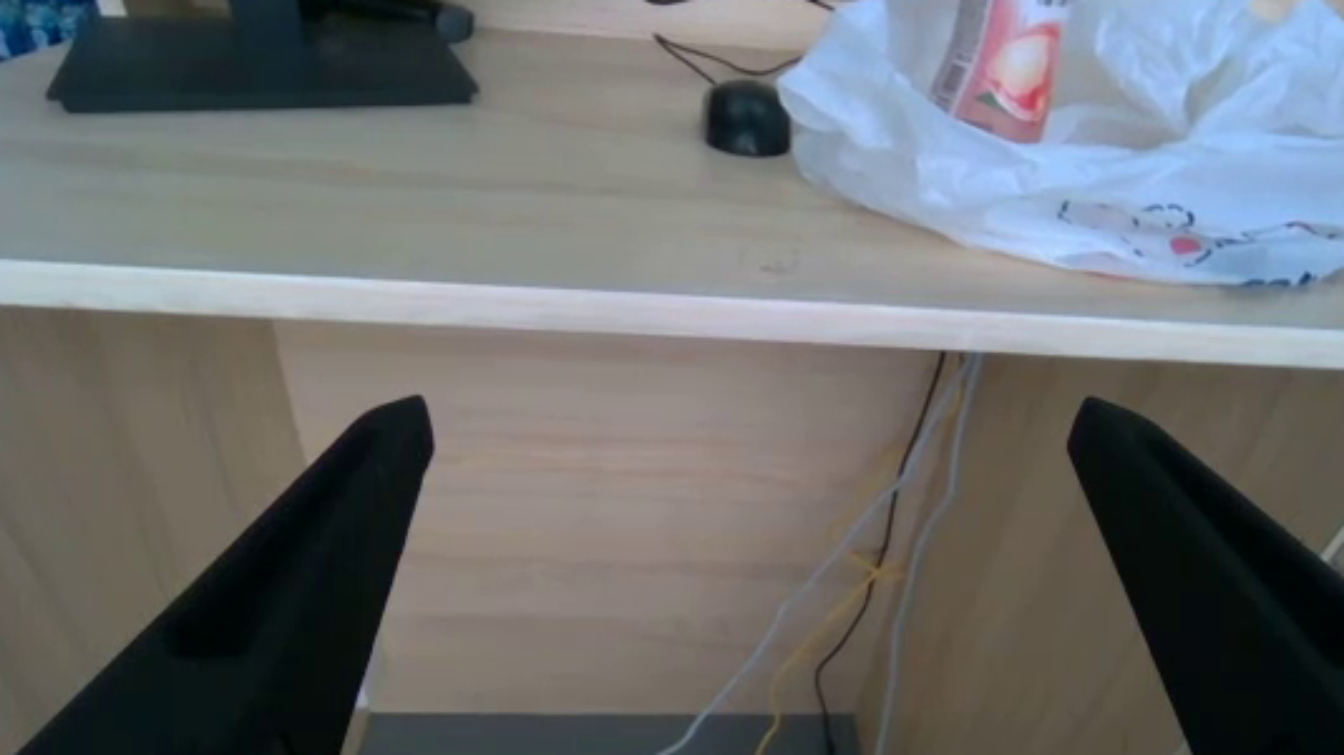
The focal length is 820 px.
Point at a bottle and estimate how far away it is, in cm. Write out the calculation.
Position in the image: (995, 76)
Endpoints: (951, 42), (1054, 67)
Apparent size = √((1054 - 951)² + (67 - 42)²) = 106 px
Actual size ≈ 5.5 cm
Distance = focal length · actual size / apparent size = 820 · 5.5 / 106 = 42.5 cm
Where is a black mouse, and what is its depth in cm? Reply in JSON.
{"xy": [743, 114], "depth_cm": 48.0}
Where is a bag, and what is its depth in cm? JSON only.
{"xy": [1242, 174], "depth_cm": 36.0}
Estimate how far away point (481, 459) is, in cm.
95.3
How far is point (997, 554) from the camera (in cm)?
82.3
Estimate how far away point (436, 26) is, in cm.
62.9
